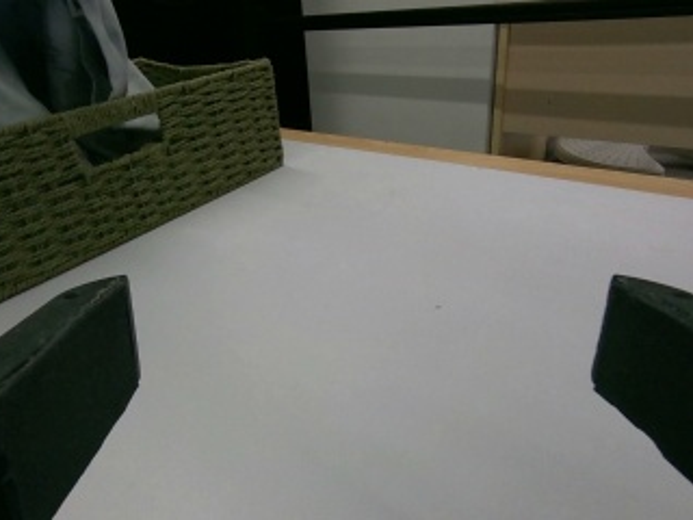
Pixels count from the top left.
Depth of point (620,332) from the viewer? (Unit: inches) 3.6 in.
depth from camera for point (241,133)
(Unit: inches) Somewhere near 19.2 in.
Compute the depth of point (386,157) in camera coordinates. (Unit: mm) Around 547 mm.
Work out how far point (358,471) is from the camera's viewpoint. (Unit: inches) Point (358,471) sits about 8.0 in away.
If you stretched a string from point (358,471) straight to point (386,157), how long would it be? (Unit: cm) 40.4 cm
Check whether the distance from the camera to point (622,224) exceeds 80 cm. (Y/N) N
